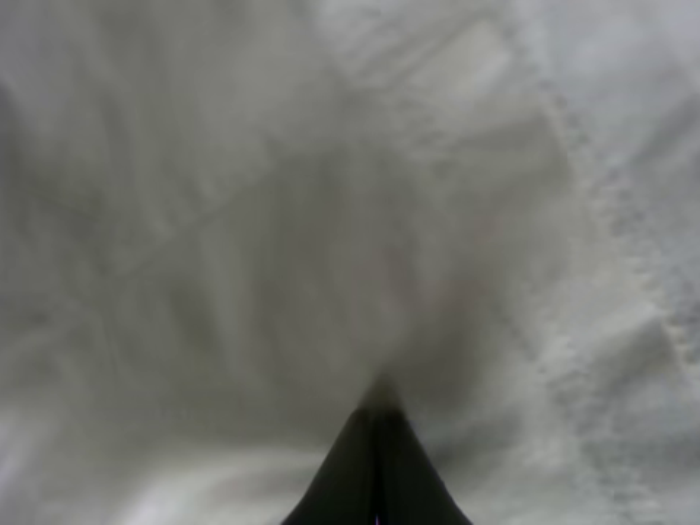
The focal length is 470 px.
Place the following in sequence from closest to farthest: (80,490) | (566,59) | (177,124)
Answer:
(566,59) → (177,124) → (80,490)

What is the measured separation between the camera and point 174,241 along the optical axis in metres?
0.10

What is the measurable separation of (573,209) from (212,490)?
100 millimetres

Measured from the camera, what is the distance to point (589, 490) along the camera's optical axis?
0.09 meters

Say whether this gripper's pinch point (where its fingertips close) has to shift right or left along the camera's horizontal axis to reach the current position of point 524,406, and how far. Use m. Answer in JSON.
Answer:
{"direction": "right", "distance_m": 0.028}

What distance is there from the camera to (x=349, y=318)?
9.2 cm

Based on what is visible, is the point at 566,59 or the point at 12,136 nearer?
the point at 566,59

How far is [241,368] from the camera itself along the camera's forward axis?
0.331ft

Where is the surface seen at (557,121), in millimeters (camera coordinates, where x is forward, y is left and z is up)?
(72, -33, 22)

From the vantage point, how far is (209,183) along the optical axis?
91 mm

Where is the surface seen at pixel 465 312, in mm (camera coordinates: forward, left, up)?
(86, -21, -9)

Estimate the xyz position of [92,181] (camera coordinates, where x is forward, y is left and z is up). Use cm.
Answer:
(9.8, 5.2, 1.6)

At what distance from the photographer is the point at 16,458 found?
0.12m

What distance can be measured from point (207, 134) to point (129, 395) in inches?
2.51

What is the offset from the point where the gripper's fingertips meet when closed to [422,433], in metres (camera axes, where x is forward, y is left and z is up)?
(0.001, -0.010, 0.000)

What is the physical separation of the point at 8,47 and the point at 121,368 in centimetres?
6.8

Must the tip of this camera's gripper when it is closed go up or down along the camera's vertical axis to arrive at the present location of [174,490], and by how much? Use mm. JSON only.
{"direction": "down", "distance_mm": 20}

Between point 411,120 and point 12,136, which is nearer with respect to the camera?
point 411,120

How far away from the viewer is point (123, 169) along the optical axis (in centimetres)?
9.5

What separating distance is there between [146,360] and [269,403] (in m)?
0.03

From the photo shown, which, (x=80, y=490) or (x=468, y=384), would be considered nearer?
(x=468, y=384)

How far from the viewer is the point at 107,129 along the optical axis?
3.68 inches

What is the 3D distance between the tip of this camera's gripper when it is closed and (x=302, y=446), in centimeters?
1.8

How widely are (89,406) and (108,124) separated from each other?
66 mm

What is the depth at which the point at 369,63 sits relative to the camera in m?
0.08

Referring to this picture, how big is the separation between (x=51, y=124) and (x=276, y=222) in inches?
1.96

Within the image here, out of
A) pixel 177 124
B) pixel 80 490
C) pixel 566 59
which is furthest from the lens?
pixel 80 490
